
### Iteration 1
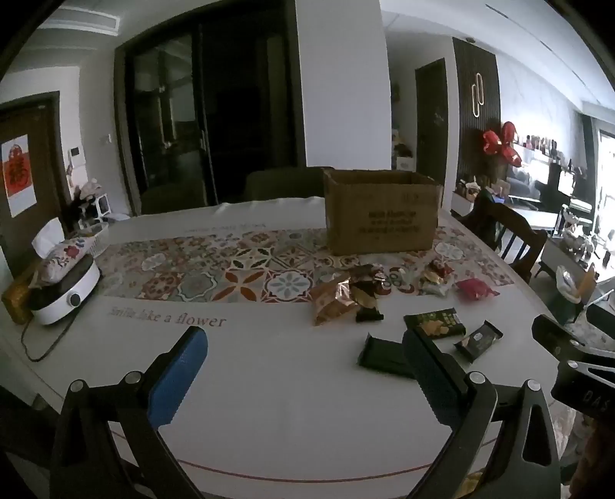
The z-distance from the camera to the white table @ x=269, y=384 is 247 millimeters.

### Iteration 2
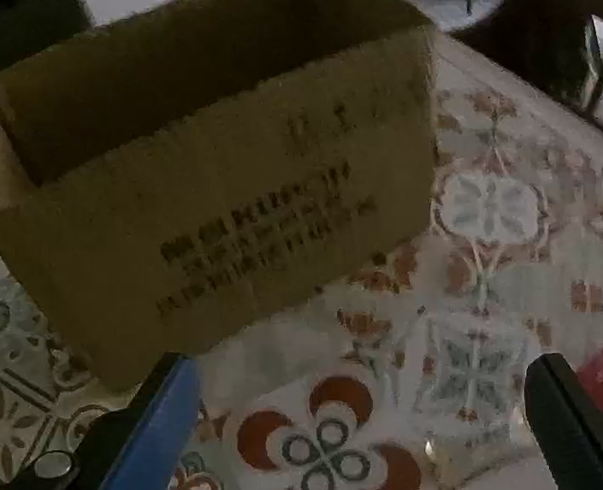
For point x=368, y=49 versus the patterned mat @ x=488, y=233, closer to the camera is point x=368, y=49.
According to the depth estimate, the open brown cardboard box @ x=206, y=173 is 224 millimeters from the camera.
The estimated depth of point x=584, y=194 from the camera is 344 millimeters.
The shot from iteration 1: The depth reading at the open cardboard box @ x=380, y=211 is 431 millimeters.
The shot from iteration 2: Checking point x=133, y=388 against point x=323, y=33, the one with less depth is point x=133, y=388.
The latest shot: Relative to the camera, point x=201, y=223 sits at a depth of 242 millimeters.
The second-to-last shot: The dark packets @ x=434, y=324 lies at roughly 287 millimeters from the camera.
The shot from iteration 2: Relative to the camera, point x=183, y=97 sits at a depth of 347 millimeters.
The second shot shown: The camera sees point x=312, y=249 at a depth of 294 millimeters.
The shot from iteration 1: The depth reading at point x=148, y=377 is 61 millimeters.
